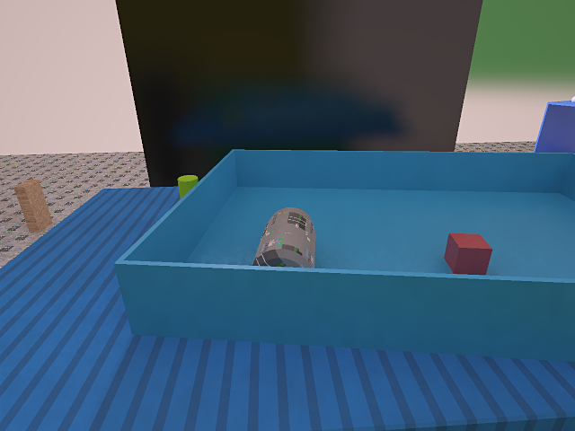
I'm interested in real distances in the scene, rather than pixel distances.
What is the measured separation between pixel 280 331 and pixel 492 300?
16.8cm

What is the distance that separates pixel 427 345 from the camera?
28.0 centimetres

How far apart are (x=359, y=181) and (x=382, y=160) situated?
0.06 meters

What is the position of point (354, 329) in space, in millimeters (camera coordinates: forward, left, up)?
(280, -55, -95)

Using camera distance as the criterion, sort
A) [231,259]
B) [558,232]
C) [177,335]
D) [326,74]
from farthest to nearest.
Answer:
[326,74] → [558,232] → [231,259] → [177,335]

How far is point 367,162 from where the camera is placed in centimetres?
61.9

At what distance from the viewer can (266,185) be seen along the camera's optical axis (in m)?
0.66

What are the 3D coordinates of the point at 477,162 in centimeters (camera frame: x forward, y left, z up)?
(60.1, -33.6, 9.5)

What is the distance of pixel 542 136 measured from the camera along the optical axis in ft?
4.03

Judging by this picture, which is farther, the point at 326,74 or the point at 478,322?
the point at 326,74

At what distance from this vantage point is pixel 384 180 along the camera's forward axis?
24.82 inches

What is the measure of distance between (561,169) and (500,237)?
257mm

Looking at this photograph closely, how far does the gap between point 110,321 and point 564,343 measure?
1.279ft

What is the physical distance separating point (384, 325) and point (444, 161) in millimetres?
429

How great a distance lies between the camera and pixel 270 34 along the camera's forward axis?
835 mm

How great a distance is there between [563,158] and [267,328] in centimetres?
60.7

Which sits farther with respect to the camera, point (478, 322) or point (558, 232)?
point (558, 232)

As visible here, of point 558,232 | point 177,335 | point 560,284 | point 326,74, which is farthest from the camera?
point 326,74

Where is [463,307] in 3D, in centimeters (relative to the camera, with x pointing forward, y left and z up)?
(26.1, -13.5, -7.1)

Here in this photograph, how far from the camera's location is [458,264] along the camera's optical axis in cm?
37.6

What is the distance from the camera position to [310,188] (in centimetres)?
65.0

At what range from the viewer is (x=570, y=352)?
0.27 meters
